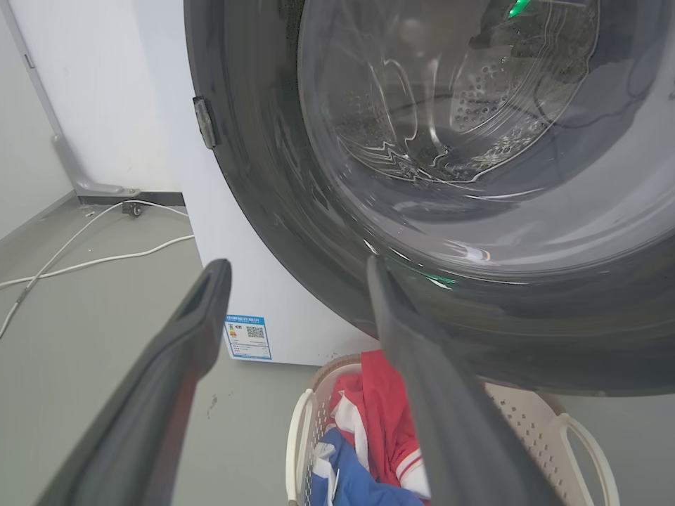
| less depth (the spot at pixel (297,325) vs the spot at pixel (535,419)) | The spot at pixel (535,419) |
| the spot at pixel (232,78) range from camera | 292 millimetres |
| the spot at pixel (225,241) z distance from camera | 441 millimetres |
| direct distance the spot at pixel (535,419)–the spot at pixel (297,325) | 330 millimetres |
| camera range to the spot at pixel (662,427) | 541 millimetres |
